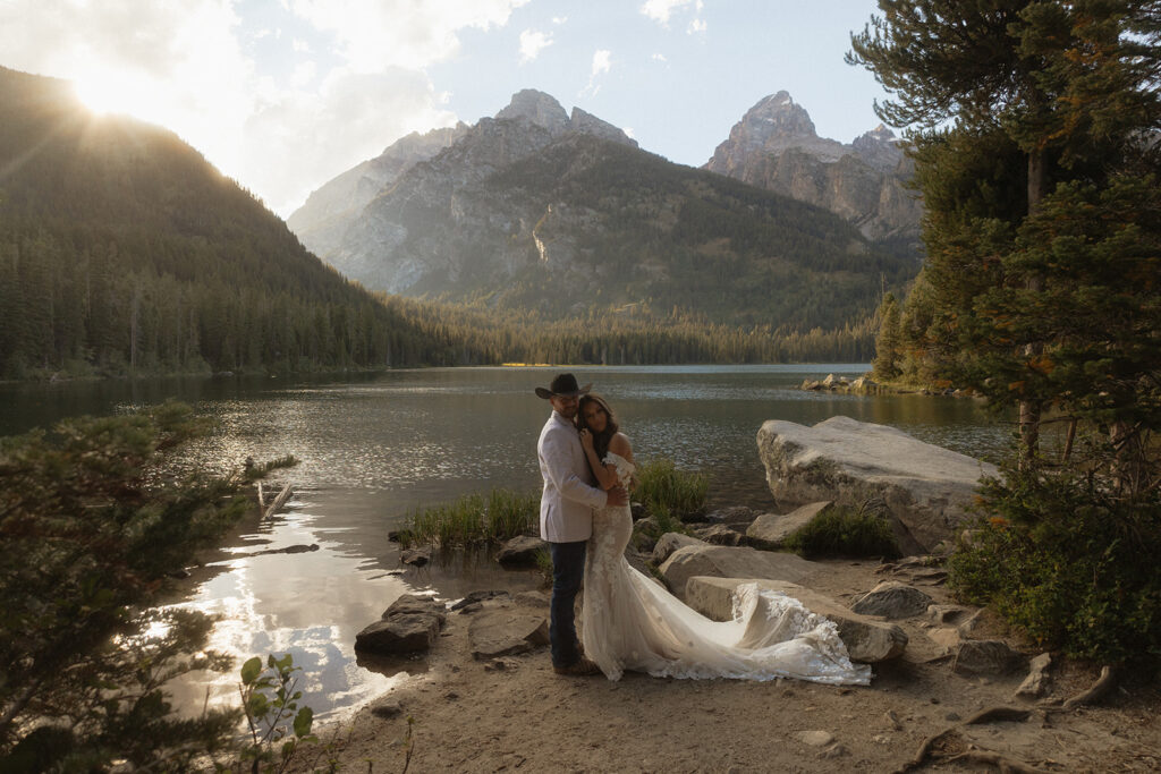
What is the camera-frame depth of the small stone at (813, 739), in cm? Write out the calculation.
Edge pixels: (796, 738), (834, 738)
Real size parallel to the image plane: about 28.5 cm
Size in pixels = 834 - 796 = 38 px
Focal length: about 650 px
Distance = focal length * real size / size in pixels = 650 * 28.5 / 38 = 487.5 cm
